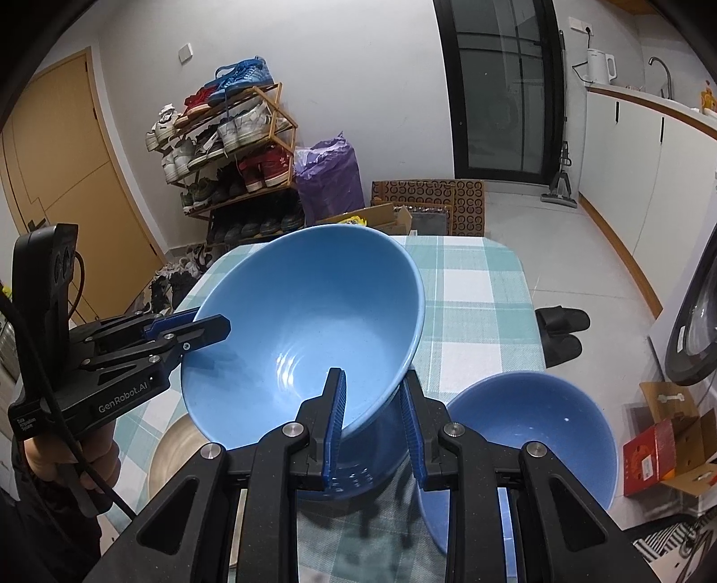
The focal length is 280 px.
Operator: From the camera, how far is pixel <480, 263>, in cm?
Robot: Approximately 44.8 cm.
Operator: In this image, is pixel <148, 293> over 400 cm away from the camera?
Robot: No.
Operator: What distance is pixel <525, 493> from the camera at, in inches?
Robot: Depth: 2.2 in.
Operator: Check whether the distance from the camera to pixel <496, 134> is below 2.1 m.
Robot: Yes.
